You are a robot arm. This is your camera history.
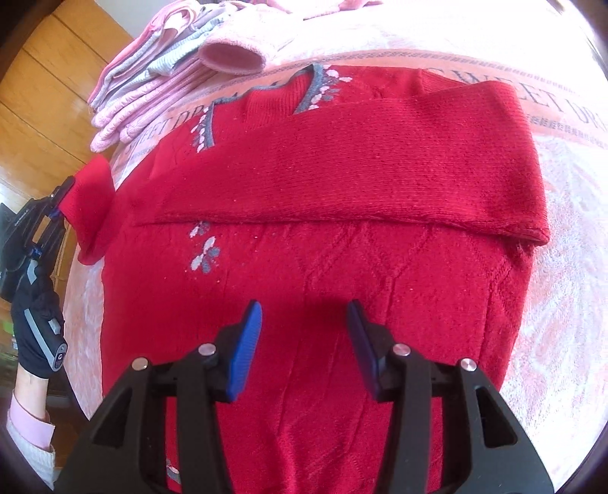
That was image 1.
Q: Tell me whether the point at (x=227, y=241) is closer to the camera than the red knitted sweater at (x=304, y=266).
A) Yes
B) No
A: B
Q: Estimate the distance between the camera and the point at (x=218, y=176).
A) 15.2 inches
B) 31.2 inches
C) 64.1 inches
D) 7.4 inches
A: D
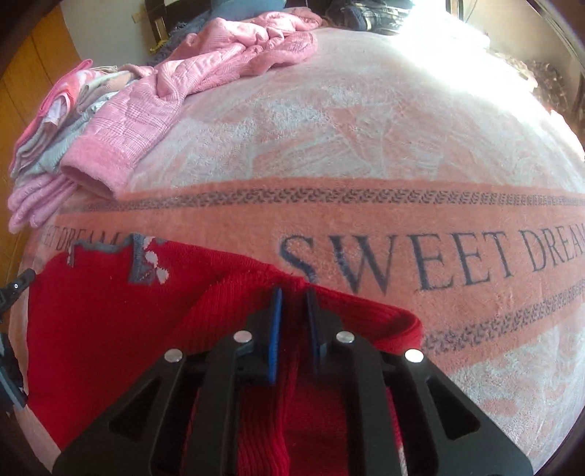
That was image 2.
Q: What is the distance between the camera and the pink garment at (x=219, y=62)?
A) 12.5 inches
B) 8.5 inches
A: A
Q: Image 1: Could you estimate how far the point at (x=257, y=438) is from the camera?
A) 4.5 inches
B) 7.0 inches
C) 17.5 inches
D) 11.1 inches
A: A
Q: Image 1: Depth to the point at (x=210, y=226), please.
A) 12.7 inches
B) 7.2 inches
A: B
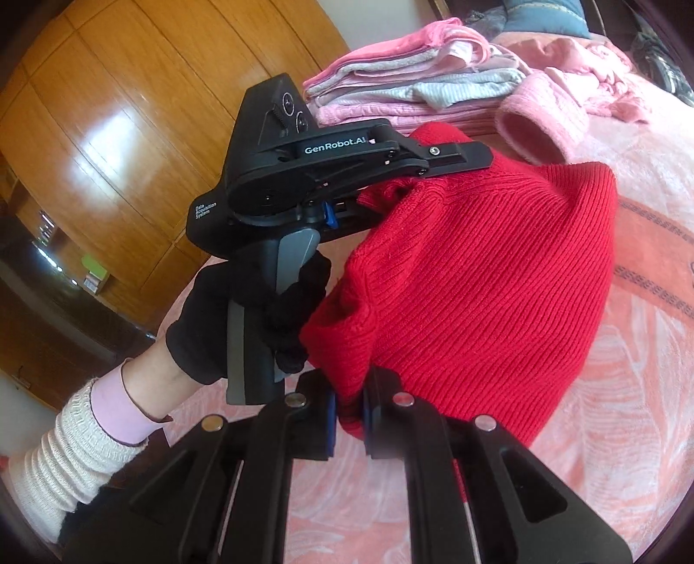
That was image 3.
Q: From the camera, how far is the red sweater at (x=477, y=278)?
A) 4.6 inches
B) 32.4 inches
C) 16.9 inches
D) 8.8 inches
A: A
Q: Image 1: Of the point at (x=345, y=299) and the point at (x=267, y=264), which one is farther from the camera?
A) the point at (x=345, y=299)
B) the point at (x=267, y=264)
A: B
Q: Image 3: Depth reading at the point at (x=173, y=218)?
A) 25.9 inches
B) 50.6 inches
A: B
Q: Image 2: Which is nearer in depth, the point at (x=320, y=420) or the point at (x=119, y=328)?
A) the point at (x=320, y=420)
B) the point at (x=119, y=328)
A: A
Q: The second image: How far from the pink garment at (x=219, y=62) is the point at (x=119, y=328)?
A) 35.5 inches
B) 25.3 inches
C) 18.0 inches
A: C
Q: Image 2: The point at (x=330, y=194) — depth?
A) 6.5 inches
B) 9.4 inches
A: A
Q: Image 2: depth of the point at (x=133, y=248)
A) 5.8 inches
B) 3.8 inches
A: A
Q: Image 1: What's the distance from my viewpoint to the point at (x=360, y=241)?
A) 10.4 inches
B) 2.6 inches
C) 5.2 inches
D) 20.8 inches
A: C
